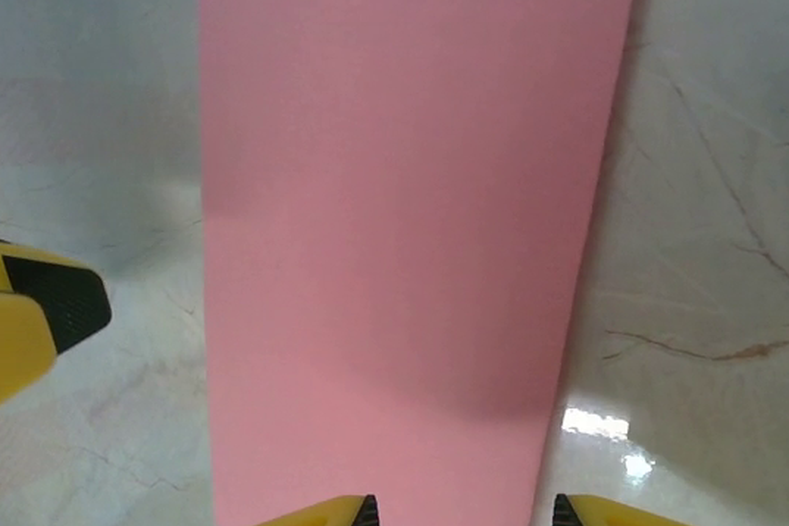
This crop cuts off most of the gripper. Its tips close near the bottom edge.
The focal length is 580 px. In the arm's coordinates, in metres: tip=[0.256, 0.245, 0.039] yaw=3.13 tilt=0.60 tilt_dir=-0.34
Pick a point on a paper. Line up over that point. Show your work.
Paper: at (404, 218)
Where the gripper would land: (540, 448)
Offset right in the image ≈ -0.032 m
Offset up in the image ≈ 0.045 m
Image right, in the arm's axes = (cos(yaw), sin(yaw)) = (cos(3.13), sin(3.13)) = (-1.000, 0.012)
Image up, in the arm's axes = (-sin(yaw), cos(yaw)) = (-0.012, -1.000)
Move = offset right · image right + offset up · image up = -0.032 · (-1.000, 0.012) + 0.045 · (-0.012, -1.000) = (0.031, -0.045) m
Goal = tip + move = (0.256, 0.245) + (0.031, -0.045) = (0.287, 0.200) m
Length of the move = √(0.031² + (-0.045)²) = 0.055 m
Lined up before moving (within 0.02 m)? 0.055 ≥ 0.02, so no
